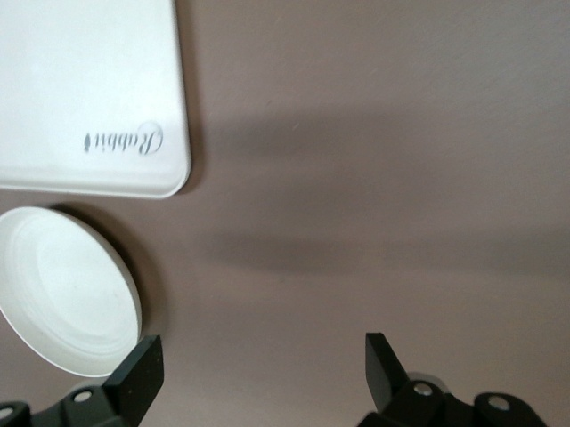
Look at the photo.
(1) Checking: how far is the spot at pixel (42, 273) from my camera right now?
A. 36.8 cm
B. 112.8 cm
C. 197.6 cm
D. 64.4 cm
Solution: A.
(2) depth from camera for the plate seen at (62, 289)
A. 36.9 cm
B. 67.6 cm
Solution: A.
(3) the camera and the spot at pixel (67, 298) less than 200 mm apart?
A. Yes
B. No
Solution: B.
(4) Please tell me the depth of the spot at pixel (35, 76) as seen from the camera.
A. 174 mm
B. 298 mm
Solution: B.
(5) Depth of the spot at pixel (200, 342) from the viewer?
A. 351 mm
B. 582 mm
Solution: A.
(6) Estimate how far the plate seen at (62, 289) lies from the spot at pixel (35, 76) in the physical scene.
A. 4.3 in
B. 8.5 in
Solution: B.
